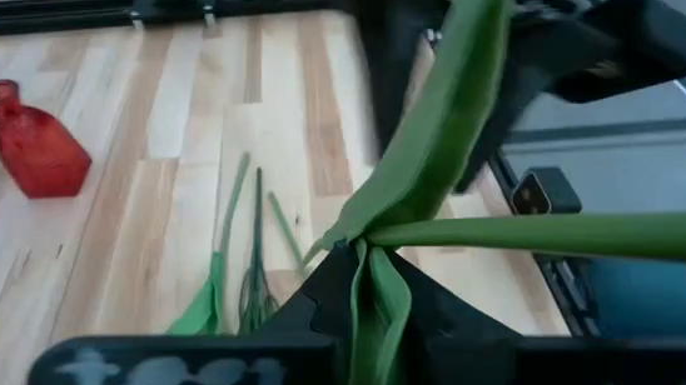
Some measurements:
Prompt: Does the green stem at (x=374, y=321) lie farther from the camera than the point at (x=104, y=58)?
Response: No

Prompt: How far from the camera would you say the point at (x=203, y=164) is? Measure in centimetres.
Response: 41.8

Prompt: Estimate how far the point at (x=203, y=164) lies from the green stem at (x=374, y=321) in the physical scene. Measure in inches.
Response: 14.5

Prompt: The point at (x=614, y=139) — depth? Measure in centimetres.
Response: 173.6

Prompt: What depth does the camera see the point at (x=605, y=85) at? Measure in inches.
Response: 7.5

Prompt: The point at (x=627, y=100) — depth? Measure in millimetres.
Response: 1899

